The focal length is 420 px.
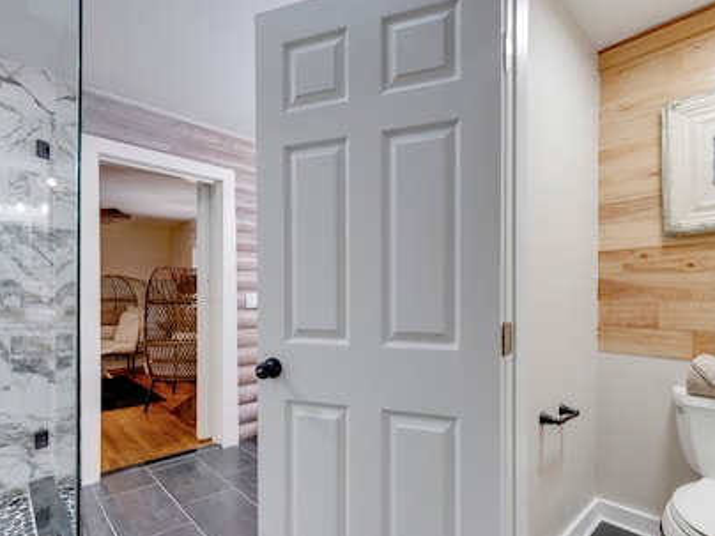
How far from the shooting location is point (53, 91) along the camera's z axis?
2505mm

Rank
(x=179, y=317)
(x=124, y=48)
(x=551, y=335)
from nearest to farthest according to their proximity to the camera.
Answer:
(x=551, y=335), (x=124, y=48), (x=179, y=317)

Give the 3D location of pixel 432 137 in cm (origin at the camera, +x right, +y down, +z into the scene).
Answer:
(20, -33, 111)

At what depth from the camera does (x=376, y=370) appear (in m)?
1.12

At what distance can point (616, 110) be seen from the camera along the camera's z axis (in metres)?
1.95

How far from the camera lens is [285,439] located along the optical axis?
1.24 m

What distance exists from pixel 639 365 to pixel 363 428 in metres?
1.45

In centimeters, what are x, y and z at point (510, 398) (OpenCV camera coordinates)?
(40, 34, 103)

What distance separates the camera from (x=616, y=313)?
1885mm

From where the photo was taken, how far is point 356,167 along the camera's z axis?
46.5 inches

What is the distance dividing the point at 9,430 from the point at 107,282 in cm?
431

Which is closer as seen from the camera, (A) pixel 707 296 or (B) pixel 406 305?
(B) pixel 406 305

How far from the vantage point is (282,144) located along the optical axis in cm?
130

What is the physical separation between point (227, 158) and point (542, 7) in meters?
2.30

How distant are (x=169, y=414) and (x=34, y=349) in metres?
1.71

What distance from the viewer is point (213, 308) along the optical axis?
3.13 metres

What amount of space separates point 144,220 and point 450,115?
6.70 metres

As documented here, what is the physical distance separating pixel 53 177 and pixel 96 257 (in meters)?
0.46

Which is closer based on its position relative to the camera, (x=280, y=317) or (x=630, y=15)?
(x=280, y=317)

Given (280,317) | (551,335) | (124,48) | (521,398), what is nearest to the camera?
(521,398)

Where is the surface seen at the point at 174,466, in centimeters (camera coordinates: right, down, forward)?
(-117, 129, 273)

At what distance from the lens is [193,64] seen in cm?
239

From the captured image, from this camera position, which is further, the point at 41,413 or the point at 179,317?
the point at 179,317
